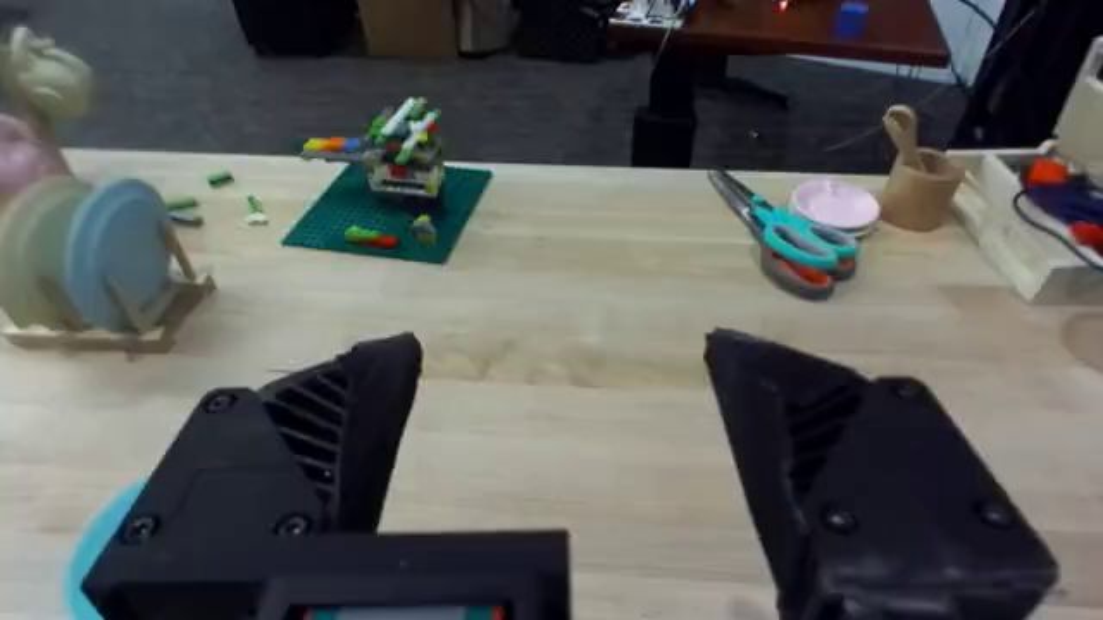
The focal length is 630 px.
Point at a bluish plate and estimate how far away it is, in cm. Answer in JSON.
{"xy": [116, 250], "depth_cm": 45.0}
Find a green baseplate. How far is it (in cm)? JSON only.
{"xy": [347, 207], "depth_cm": 62.9}
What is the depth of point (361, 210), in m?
0.625
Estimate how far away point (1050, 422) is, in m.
0.432
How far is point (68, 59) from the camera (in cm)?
55.9
